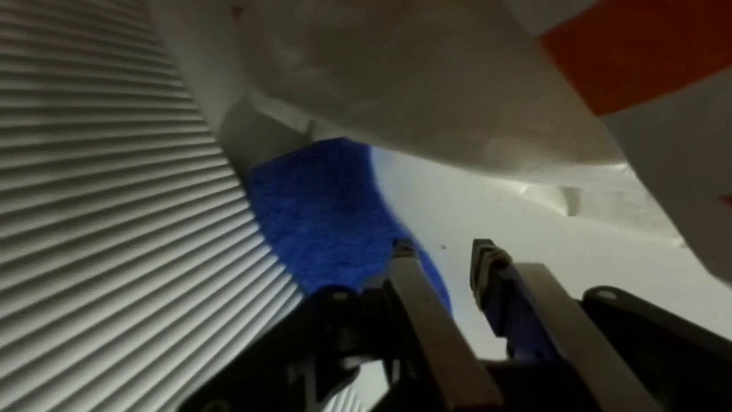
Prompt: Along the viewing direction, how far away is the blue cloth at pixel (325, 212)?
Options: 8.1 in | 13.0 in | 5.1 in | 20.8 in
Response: 8.1 in

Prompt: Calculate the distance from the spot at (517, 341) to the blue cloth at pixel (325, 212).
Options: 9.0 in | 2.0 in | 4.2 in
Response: 4.2 in

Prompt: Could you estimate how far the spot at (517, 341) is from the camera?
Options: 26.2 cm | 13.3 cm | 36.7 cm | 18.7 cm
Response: 13.3 cm

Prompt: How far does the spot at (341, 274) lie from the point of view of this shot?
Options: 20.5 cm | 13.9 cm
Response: 20.5 cm

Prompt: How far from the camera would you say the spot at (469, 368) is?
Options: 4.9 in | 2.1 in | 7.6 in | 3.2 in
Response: 3.2 in

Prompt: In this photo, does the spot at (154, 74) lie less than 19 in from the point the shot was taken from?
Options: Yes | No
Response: Yes

